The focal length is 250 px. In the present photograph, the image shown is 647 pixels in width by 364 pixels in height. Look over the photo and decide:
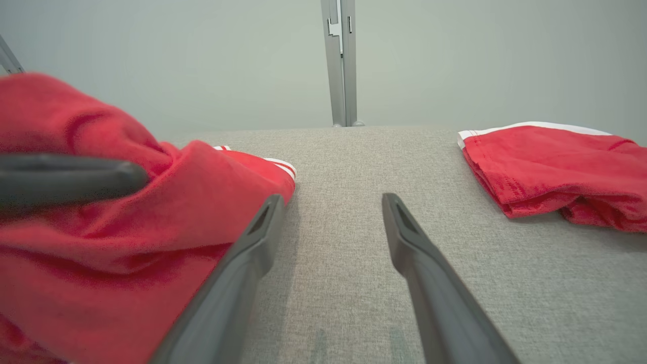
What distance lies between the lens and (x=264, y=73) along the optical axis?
1.998 ft

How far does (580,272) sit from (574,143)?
0.412 ft

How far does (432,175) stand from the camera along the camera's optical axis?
0.835 ft

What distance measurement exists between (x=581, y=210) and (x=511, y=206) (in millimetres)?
48

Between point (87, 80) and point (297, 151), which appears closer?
point (297, 151)

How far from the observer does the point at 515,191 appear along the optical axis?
19.5 cm

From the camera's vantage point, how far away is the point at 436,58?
52.1cm

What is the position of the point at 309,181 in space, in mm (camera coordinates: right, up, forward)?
(-14, -1, 263)

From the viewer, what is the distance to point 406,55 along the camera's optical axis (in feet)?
1.745

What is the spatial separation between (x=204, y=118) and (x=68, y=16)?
38.3cm

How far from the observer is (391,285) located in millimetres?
166

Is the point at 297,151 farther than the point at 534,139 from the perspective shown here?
Yes

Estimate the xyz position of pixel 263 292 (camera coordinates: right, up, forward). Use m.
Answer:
(-0.041, -0.077, 0.171)

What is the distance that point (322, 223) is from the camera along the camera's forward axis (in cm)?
21.3

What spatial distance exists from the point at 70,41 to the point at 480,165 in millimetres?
928

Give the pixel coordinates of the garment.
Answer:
[101,243]

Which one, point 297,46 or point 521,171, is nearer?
point 521,171

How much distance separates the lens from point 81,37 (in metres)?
0.585
